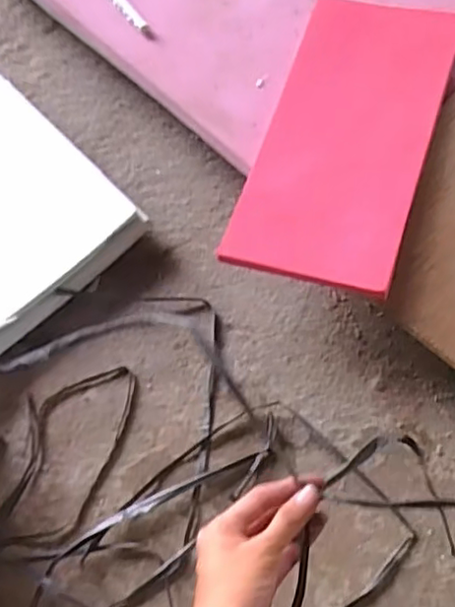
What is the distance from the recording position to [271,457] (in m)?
0.499

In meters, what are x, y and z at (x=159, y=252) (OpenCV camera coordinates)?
(-0.061, -0.043, 0.589)

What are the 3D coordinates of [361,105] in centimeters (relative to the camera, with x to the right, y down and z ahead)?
(11.1, -15.9, 54.2)

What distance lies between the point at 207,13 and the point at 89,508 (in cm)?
45.4

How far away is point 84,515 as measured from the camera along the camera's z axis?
0.497 metres

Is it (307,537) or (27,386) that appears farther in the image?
(27,386)

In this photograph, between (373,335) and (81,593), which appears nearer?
(81,593)

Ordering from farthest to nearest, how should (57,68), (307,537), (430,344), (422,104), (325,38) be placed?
(57,68)
(325,38)
(422,104)
(430,344)
(307,537)

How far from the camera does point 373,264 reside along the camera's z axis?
47.2 centimetres

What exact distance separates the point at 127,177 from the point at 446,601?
1.520 ft

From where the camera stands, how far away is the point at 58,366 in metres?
0.548

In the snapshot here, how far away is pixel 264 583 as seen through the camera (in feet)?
1.092

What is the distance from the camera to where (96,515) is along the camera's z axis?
0.495m

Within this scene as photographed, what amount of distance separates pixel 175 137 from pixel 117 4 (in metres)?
0.124

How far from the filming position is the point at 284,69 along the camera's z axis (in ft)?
1.946

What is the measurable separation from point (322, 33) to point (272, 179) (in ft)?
0.498

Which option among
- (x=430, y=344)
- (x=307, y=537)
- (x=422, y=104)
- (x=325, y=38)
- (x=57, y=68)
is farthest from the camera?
(x=57, y=68)

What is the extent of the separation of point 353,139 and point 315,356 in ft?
0.583

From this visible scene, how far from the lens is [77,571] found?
47.9 cm

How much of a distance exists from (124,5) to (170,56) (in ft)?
0.250

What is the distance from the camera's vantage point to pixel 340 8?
0.590 meters

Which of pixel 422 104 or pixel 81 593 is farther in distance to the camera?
pixel 422 104

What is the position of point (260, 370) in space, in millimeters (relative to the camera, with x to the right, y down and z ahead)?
(28, 58, 532)
